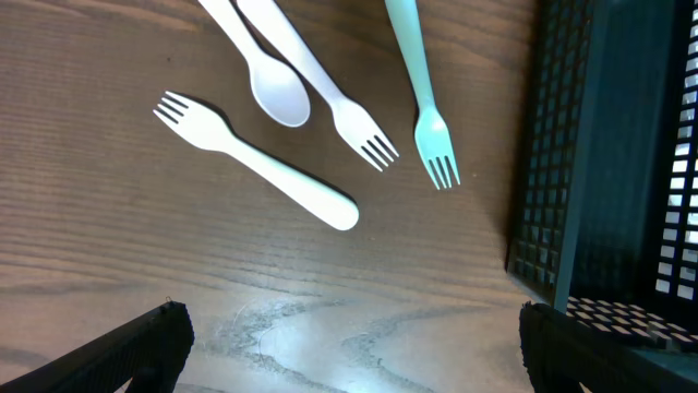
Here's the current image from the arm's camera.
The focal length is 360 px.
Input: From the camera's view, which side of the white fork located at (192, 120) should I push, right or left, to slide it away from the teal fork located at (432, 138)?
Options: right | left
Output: right
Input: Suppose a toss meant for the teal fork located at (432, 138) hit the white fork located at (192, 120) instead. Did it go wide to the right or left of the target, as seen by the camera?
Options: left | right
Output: left
